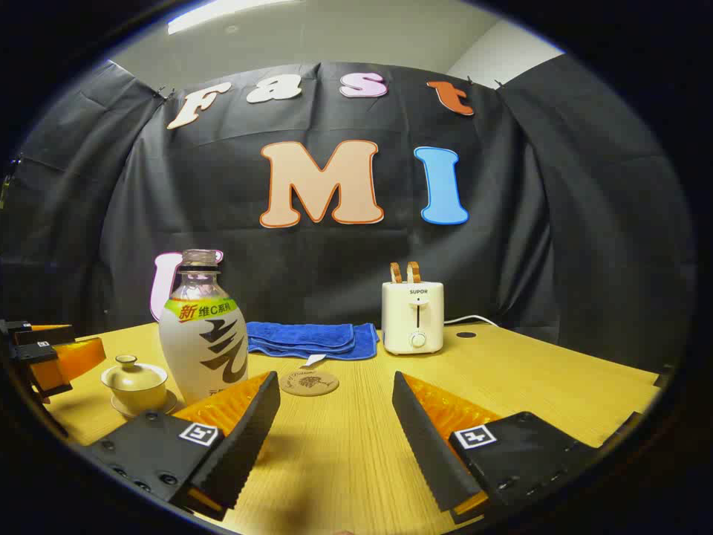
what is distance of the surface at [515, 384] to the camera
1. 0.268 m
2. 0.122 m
1
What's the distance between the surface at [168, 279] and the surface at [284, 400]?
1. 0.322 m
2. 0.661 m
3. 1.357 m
2
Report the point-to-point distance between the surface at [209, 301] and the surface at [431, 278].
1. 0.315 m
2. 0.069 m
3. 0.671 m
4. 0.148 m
3
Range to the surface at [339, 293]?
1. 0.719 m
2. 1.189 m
1
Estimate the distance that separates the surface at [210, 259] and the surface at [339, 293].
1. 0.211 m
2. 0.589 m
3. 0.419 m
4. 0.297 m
2
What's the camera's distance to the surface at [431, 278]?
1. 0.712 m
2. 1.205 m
1
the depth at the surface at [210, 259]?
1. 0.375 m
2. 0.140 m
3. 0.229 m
2
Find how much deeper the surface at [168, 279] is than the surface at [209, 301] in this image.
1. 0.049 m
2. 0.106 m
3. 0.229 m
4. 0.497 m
4
